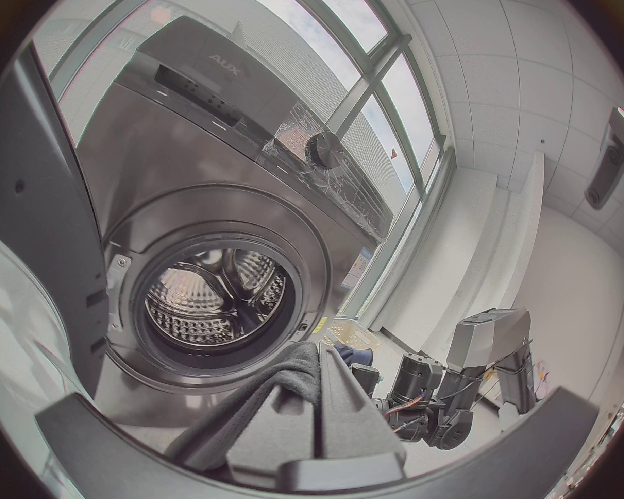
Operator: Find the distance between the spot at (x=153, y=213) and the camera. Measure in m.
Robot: Estimated at 0.166m.
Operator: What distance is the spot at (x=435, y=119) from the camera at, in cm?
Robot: 172.0cm from the camera.
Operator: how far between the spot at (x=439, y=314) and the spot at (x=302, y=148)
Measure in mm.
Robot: Approximately 2520mm.
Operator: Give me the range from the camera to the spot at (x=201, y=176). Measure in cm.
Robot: Roughly 17.9cm.
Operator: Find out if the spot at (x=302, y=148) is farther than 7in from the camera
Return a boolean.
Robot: true
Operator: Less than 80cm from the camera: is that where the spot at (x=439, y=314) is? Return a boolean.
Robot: false
